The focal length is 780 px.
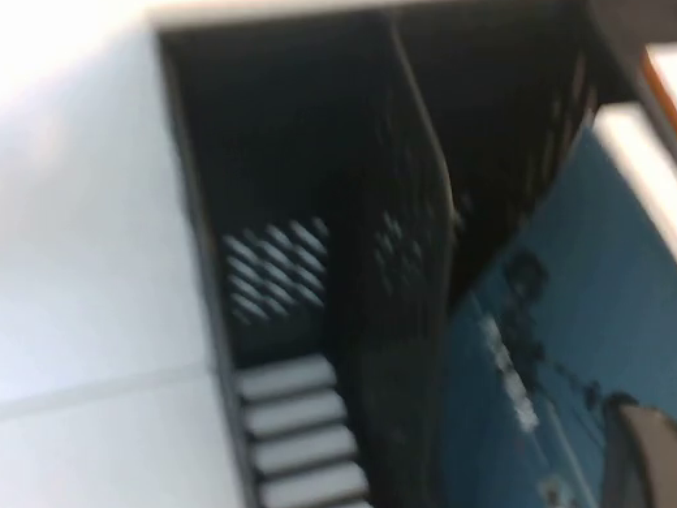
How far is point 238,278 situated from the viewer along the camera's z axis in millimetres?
454

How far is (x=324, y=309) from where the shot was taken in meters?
0.515

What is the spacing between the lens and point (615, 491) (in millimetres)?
108

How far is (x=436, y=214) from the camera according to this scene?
11.42 inches

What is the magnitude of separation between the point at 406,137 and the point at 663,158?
0.322 feet

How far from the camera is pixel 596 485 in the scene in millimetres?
314

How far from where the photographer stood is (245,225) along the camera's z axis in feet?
1.364

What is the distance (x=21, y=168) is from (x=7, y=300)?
0.109 metres

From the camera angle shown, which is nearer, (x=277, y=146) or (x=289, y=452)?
(x=277, y=146)

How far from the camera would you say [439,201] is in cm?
28.6

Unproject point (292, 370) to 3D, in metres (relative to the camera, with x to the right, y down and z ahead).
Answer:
(-0.032, 0.081, 0.546)

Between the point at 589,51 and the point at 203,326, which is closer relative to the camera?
the point at 589,51

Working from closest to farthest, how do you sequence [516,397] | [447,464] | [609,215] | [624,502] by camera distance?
[624,502]
[609,215]
[516,397]
[447,464]

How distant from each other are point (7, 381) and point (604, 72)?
15.66 inches

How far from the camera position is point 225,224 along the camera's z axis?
410mm

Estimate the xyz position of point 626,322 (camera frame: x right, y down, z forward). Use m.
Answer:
(0.107, 0.025, 0.290)

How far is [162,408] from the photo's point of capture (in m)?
0.533

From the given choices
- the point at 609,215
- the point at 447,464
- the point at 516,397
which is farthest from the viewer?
the point at 447,464

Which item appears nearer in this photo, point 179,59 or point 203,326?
point 179,59

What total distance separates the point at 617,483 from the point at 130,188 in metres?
0.320

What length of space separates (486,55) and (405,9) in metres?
0.047

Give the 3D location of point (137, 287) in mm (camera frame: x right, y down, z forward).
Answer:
(-116, 19, 459)

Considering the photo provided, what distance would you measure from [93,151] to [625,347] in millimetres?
243
